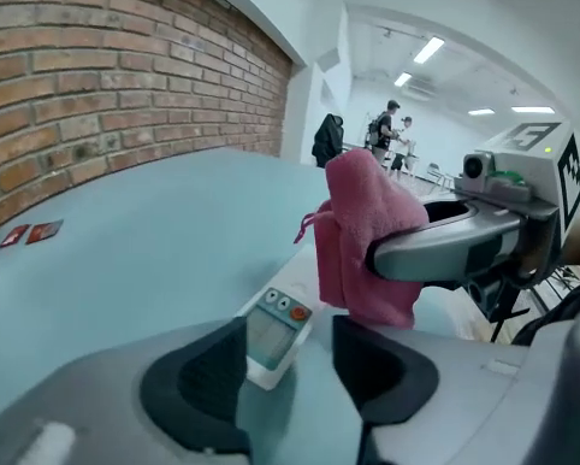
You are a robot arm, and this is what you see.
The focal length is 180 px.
Estimate the camera's range to pixel x=365, y=154. -> The distance between the camera and pixel x=365, y=154 comes out to 102 millimetres.
Say the depth of pixel x=266, y=127. -> Seen from the camera, pixel x=266, y=127 lies at a depth of 1200 millimetres.
Check which of pixel x=215, y=274 and pixel x=271, y=205 is farther from the camera. -> As for pixel x=215, y=274 and pixel x=271, y=205, the farther away is pixel x=271, y=205.
I'd like to know the distance between pixel x=373, y=258 and pixel x=365, y=154. -> The straight-line distance between pixel x=373, y=258 and pixel x=365, y=154 is 63 millimetres.
Pixel x=188, y=131 — depth? -> From the lens, pixel x=188, y=131 is about 601 millimetres away.
Looking at this photo, would you say pixel x=373, y=258 is nearer to the camera than pixel x=231, y=149? Answer yes or no. -> yes
